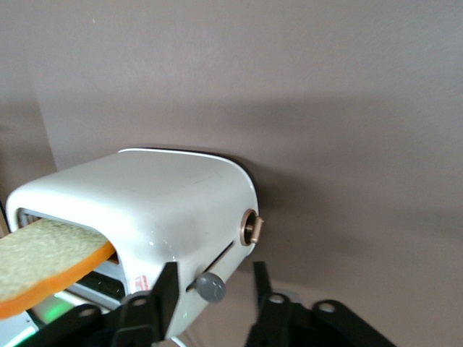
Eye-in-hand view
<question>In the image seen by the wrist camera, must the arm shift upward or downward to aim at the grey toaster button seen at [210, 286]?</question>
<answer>down</answer>
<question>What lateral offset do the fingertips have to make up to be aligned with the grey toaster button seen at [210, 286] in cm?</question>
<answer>0.8 left</answer>
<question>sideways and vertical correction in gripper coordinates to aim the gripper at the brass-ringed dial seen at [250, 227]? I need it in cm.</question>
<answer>2.6 right, 2.1 down</answer>
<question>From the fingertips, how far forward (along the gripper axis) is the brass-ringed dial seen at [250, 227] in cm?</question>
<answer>13.8</answer>
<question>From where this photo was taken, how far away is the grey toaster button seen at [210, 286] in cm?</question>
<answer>20.8</answer>
